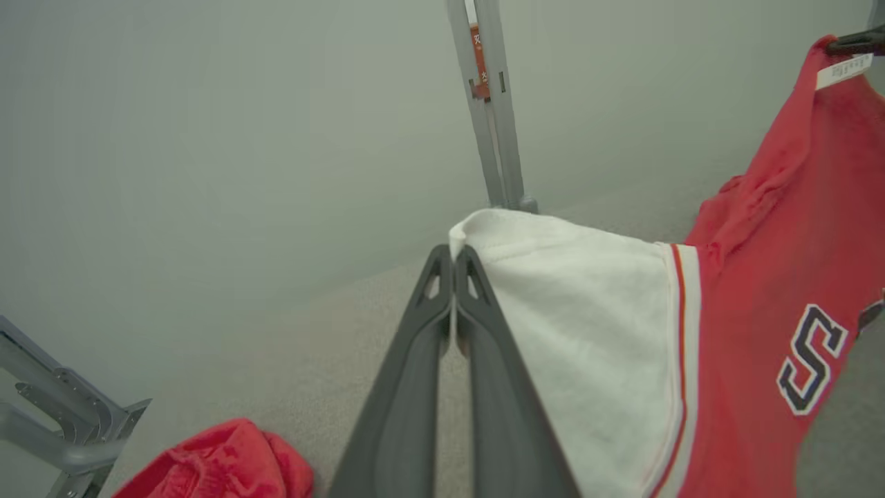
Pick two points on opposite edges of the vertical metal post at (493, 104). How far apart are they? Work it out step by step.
Real size ≈ 8.1 cm
Edges: (469, 109), (511, 101)
Size in pixels = √((511 - 469)² + (109 - 101)²) = 43 px
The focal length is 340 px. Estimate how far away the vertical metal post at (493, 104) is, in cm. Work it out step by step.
Distance from the camera = focal length · real size / size in pixels = 340 · 8.1 / 43 = 64.0 cm
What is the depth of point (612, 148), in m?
0.725
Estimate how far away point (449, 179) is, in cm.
68.7
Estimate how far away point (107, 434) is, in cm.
74.0
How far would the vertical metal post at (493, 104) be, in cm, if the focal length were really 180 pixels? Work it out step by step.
Distance from the camera = focal length · real size / size in pixels = 180 · 8.1 / 43 = 33.9 cm
